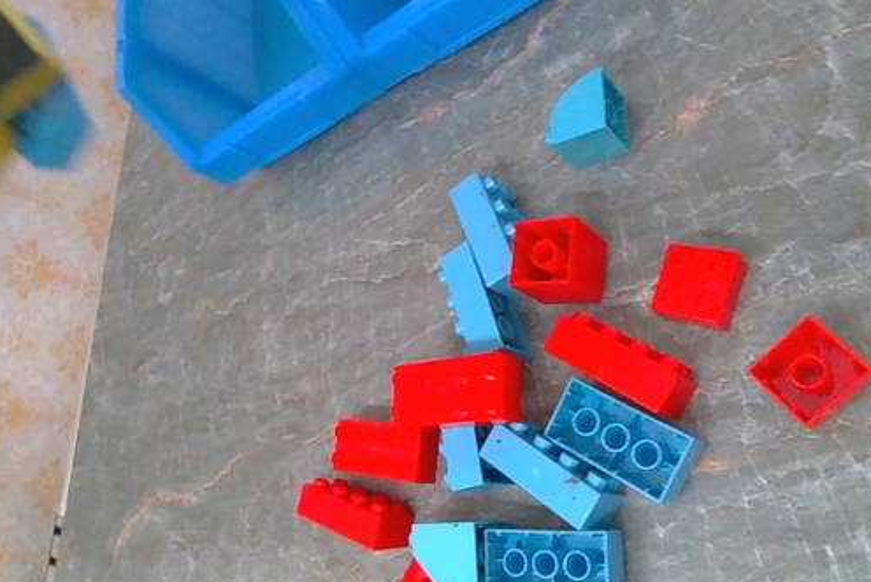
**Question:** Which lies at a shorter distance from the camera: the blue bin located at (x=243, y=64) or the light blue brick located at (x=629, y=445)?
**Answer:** That would be the light blue brick.

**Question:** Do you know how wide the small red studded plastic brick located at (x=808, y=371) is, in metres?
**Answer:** Approximately 0.033 metres.

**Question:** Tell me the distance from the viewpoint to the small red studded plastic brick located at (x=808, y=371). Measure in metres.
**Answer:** 0.269 metres, roughly.

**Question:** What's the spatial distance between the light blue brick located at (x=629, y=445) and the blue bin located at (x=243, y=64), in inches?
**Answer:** Looks like 16.8 inches.

